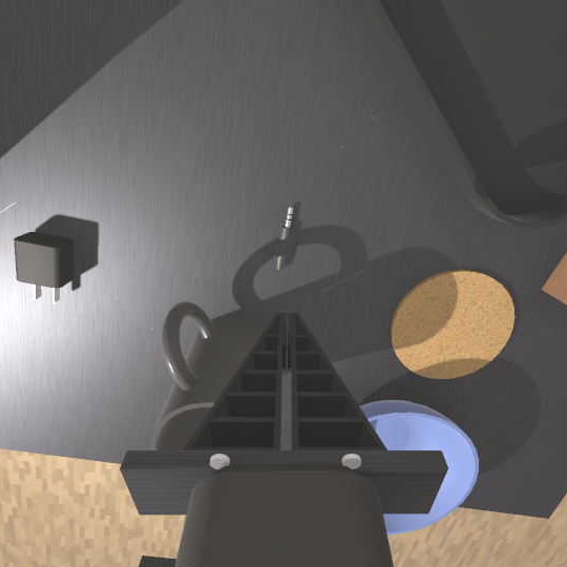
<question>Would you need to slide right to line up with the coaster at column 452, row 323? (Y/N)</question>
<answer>Y</answer>
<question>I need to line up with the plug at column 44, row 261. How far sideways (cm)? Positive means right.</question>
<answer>-15.9</answer>
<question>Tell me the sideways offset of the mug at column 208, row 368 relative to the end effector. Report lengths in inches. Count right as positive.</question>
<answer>-1.9</answer>
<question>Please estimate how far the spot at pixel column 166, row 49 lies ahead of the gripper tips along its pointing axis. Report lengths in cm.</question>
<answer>12.3</answer>
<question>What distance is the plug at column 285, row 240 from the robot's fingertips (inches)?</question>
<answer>3.8</answer>
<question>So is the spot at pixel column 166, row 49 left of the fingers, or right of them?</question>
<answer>left</answer>
